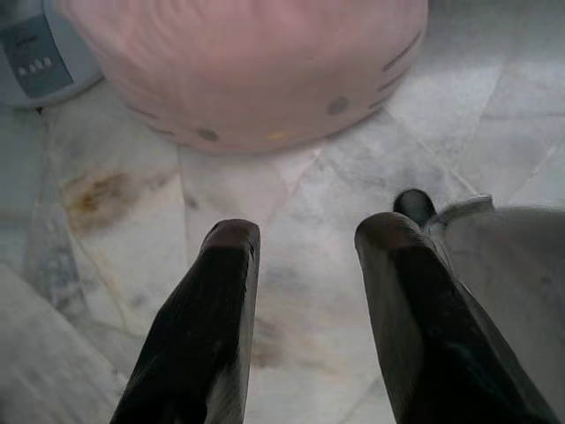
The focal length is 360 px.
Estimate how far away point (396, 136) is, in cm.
60.6
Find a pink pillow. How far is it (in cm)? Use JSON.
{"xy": [226, 75], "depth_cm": 38.7}
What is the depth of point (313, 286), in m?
0.65
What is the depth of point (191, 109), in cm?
43.9
